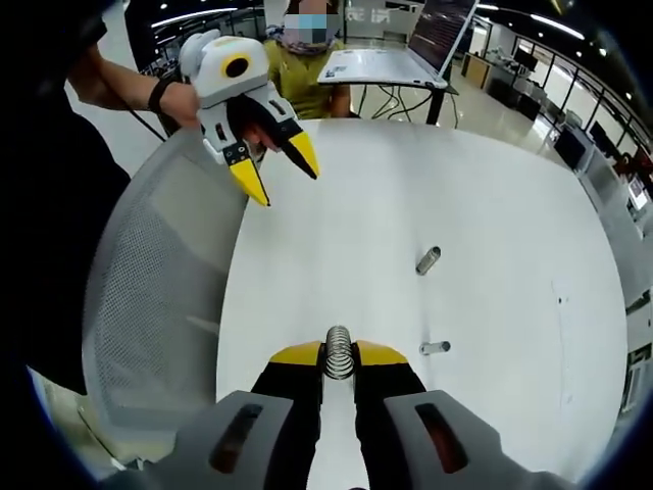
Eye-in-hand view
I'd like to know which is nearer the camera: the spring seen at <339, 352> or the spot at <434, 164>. The spring seen at <339, 352>.
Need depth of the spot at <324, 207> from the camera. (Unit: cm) 33.1 cm.
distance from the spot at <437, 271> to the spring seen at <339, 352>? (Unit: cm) 21.9 cm.
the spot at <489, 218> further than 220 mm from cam Yes.
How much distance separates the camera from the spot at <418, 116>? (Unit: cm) 179.6 cm.
